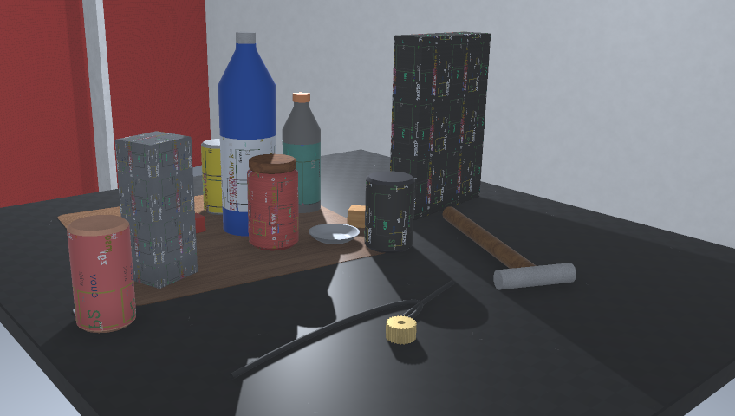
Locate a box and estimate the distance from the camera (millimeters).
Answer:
(159,205), 917 millimeters

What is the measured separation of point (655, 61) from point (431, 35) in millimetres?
3078

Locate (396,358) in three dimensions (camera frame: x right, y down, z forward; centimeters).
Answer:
(3.1, 16.2, 78.2)

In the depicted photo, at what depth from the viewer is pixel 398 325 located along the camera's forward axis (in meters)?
0.817

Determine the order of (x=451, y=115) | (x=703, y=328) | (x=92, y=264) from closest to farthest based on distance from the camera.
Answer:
(x=92, y=264) < (x=703, y=328) < (x=451, y=115)

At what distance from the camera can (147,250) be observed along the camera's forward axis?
0.937m

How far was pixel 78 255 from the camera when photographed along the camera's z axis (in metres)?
0.795

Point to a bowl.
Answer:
[334,233]

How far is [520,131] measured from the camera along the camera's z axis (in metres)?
4.357

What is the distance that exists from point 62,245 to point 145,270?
0.732ft

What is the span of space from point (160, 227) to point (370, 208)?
0.310 meters

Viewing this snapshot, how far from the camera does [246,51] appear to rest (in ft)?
3.591

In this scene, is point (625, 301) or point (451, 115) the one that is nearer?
point (625, 301)

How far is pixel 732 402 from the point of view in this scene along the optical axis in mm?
2448

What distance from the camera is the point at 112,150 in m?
3.904

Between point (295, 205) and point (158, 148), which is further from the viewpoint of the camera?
point (295, 205)

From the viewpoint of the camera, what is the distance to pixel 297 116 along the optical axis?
1239 mm

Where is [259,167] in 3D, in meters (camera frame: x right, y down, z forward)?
(-0.156, -0.058, 1.053)

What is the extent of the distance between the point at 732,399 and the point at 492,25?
2.551 m
